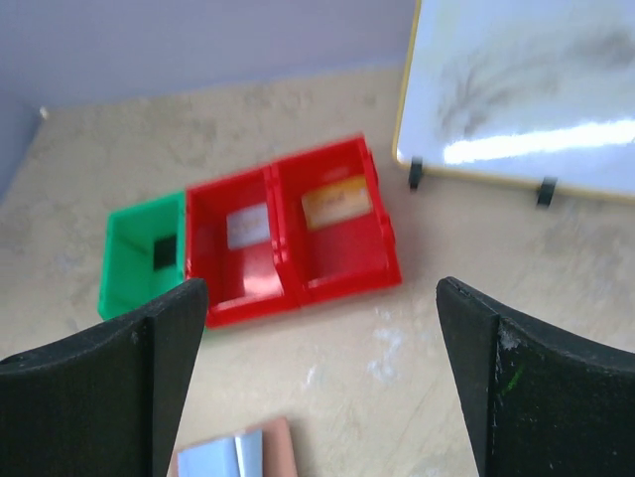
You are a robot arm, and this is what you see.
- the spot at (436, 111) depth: 46.2 cm
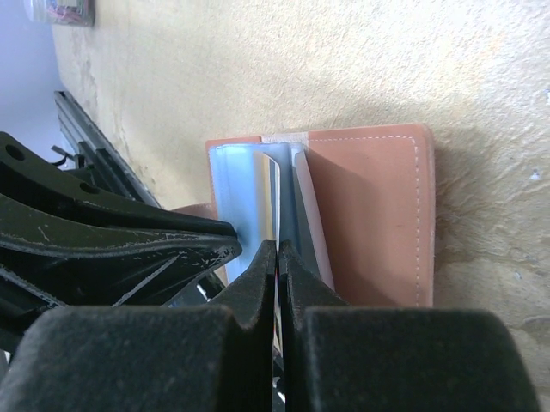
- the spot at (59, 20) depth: 34.3 cm
